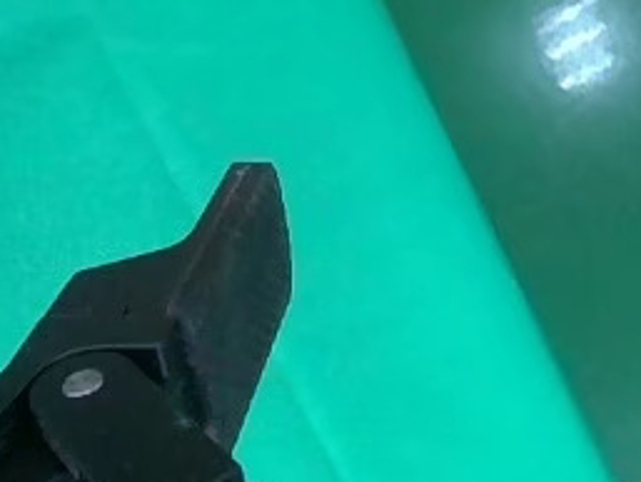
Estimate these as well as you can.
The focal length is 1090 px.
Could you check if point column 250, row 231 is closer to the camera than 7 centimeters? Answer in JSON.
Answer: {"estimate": false}
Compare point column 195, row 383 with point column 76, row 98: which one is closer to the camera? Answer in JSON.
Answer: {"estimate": "point column 195, row 383"}
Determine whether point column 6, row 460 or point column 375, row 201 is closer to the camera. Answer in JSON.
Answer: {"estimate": "point column 6, row 460"}
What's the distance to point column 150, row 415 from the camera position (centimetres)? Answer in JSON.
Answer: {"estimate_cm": 10.3}
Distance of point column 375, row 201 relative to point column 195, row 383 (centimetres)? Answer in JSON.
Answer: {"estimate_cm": 32.7}
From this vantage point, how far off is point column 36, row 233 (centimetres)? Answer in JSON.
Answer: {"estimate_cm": 39.7}
